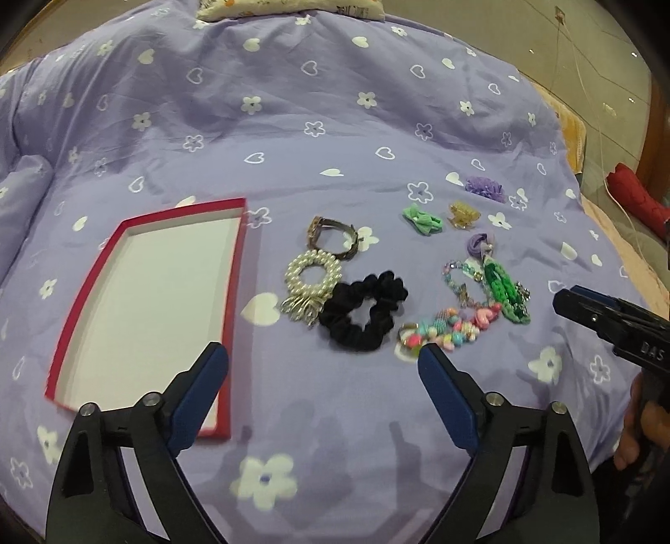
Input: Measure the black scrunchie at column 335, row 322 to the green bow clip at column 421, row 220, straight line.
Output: approximately 18.7 cm
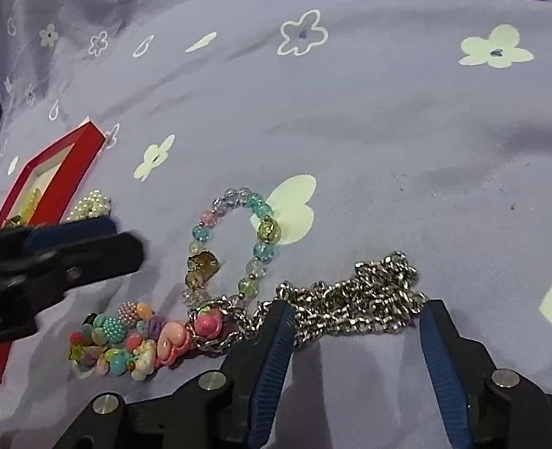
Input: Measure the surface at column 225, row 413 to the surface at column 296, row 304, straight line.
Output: approximately 7.2 cm
